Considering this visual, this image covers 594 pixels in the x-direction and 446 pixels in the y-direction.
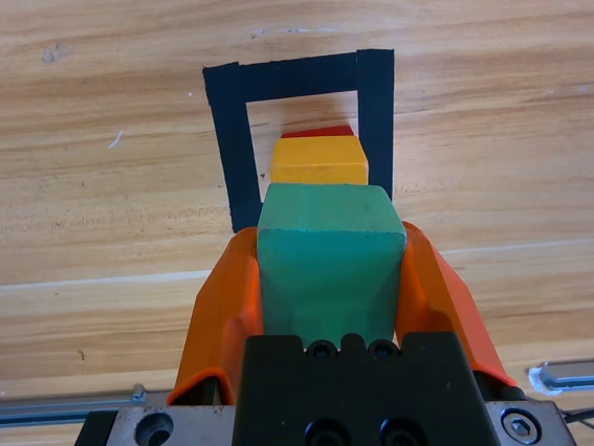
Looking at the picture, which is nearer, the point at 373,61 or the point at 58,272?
the point at 373,61

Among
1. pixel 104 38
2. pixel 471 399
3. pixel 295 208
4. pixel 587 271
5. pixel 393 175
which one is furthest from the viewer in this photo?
pixel 587 271

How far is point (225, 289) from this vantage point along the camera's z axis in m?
0.107

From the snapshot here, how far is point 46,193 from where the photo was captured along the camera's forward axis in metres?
0.256

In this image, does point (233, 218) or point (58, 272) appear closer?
point (233, 218)

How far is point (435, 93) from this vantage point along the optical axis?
0.741 ft

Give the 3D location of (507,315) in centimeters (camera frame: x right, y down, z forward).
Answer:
(15.5, 6.8, 30.2)

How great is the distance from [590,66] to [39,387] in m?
0.449

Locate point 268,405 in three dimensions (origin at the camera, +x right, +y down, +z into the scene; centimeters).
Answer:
(-0.5, 3.0, 6.8)

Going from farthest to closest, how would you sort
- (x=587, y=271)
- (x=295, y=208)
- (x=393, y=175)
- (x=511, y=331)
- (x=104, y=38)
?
(x=511, y=331), (x=587, y=271), (x=393, y=175), (x=104, y=38), (x=295, y=208)

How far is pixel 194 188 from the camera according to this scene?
0.834ft

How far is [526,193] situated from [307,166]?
0.546 feet

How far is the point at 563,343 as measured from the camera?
316 millimetres

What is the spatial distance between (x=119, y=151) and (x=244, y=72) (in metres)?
0.088

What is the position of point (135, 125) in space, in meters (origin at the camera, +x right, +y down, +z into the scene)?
(-0.092, -0.056, 0.235)

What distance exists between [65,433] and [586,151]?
1.511 ft

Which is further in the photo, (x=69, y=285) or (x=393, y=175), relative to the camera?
(x=69, y=285)

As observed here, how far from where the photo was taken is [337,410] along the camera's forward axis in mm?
67

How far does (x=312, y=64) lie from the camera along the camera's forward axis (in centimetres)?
21.9

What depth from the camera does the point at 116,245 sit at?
0.274 meters

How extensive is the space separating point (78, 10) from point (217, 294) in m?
0.186

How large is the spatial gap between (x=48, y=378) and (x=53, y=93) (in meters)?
0.235

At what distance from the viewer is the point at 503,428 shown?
0.237 feet
